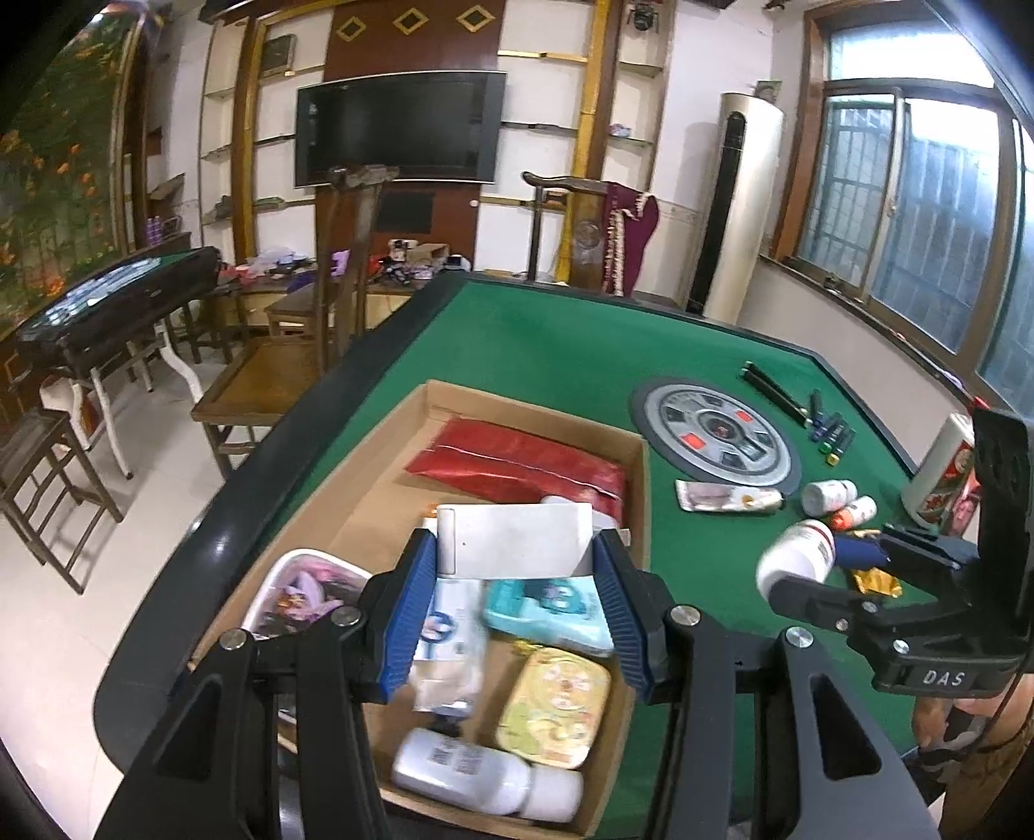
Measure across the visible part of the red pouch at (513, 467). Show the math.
Physical size ~ 15.9 cm
Edge pixels: (427, 447), (626, 495)
Size in the image = sqrt((626 - 427)**2 + (495 - 447)**2) = 205 px
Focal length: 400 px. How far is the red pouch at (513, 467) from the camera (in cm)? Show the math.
Distance = focal length * physical size / size in the image = 400 * 15.9 / 205 = 31.0 cm
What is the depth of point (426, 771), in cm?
11.9
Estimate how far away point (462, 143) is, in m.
1.72
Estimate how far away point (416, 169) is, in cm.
182.3
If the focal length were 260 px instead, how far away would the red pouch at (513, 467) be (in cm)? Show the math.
Distance = focal length * physical size / size in the image = 260 * 15.9 / 205 = 20.2 cm
